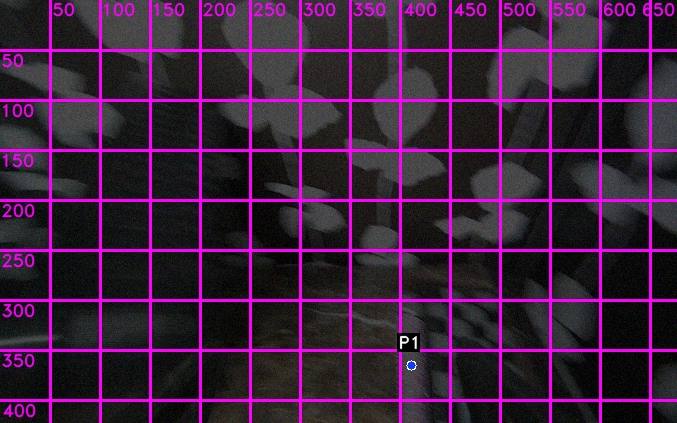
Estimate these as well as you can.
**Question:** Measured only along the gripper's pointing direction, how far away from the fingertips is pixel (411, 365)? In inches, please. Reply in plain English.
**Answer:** The approach depth from the fingertips to pixel (411, 365) is about 7.5 inches.

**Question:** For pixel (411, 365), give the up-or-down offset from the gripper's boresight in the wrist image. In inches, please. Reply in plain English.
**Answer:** The up/down offset of pixel (411, 365) from the tool axis, in the tool frame, is 11.7 inches down.

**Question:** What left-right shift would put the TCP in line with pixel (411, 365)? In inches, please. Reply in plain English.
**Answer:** The off-center distance of pixel (411, 365) from the gripper centerline is 5.0 inches right.

